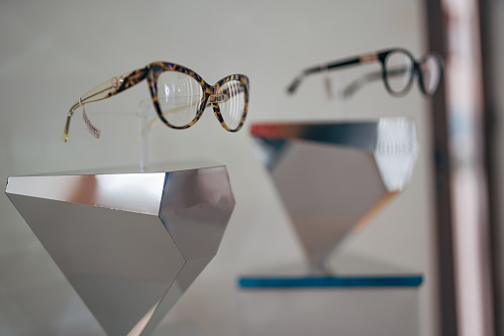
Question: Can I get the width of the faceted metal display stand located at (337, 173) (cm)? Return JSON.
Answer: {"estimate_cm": 13.9}

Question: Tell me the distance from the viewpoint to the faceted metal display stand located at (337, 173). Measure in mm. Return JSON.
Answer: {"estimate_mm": 584}

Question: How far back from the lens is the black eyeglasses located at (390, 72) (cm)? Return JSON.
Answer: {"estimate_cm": 61.7}

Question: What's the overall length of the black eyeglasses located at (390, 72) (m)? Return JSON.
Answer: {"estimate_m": 0.149}

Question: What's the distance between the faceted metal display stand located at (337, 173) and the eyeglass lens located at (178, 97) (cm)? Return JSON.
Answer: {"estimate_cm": 21.0}

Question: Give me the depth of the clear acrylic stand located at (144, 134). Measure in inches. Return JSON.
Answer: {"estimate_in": 18.9}

